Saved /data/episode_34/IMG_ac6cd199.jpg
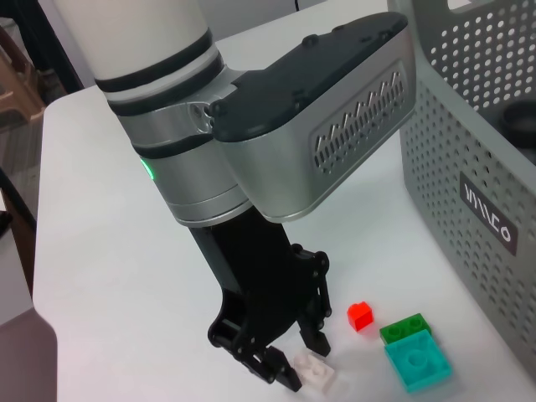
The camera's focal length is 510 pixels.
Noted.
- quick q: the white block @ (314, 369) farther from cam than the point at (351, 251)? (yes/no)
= no
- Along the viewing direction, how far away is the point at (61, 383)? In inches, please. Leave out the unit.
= 15.9
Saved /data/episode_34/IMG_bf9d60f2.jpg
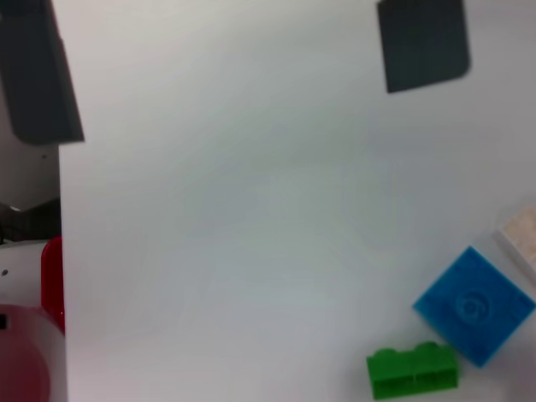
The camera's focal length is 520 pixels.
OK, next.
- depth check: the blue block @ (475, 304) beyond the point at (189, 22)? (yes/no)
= no
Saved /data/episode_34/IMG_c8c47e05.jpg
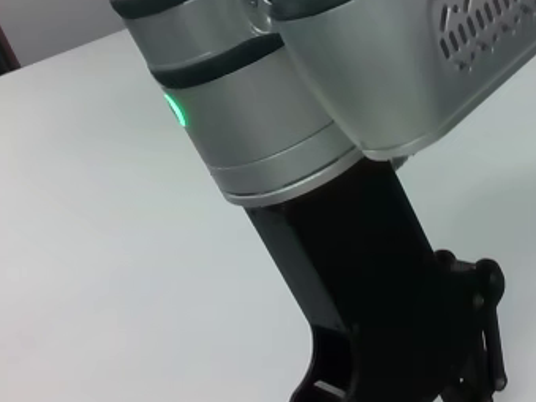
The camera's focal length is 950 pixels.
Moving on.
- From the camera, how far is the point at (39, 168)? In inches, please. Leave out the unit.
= 26.1
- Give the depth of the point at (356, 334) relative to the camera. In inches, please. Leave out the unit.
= 11.4
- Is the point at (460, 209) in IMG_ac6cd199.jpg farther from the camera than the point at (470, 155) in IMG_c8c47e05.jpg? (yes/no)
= no
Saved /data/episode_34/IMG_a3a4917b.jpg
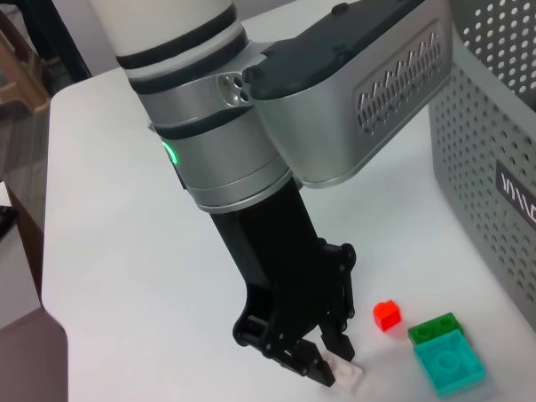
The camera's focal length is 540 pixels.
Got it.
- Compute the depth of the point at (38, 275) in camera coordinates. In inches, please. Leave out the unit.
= 33.5
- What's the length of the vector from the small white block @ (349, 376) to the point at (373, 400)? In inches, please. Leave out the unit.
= 0.9
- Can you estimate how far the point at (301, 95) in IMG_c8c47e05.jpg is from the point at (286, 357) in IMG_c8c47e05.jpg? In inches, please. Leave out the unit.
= 8.7
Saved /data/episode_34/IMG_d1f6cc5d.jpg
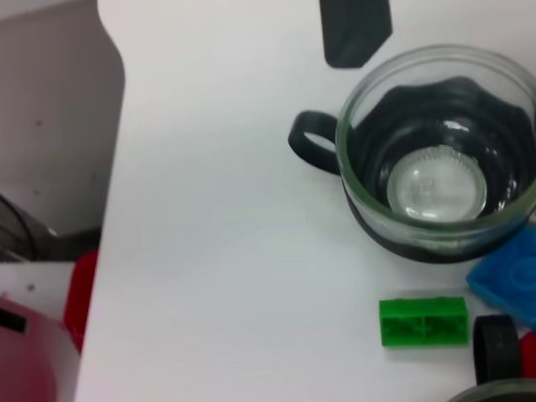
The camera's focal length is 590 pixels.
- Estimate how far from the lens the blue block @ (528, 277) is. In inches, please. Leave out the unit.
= 8.7
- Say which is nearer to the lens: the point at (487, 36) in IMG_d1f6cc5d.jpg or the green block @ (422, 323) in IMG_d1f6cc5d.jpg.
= green block @ (422, 323) in IMG_d1f6cc5d.jpg
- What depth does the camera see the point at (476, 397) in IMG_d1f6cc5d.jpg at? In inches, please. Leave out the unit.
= 7.1
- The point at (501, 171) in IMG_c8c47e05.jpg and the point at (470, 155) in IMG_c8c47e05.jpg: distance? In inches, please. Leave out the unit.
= 1.0
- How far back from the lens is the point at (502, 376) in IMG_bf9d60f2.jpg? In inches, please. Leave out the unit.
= 7.7
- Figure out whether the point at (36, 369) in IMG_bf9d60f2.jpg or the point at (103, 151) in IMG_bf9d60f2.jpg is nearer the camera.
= point at (103, 151) in IMG_bf9d60f2.jpg
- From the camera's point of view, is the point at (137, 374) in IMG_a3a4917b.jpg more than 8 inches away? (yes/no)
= yes
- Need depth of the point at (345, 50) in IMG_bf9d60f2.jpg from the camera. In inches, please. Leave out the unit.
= 9.3
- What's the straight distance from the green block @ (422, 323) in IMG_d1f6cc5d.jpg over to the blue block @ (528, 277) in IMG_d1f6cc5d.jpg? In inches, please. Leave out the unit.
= 1.7
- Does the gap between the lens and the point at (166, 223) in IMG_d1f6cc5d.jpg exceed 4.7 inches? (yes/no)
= yes
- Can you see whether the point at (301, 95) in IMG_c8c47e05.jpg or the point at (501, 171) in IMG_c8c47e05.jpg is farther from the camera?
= point at (501, 171) in IMG_c8c47e05.jpg
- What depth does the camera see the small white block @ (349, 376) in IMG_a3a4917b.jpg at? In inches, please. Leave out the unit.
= 13.8
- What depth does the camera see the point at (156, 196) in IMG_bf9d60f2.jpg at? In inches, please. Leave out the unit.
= 9.2
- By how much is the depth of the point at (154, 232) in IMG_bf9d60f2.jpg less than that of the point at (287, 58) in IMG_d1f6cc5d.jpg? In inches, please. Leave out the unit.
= 2.7
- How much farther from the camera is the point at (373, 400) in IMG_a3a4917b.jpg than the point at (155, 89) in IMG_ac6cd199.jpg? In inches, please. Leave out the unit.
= 4.8
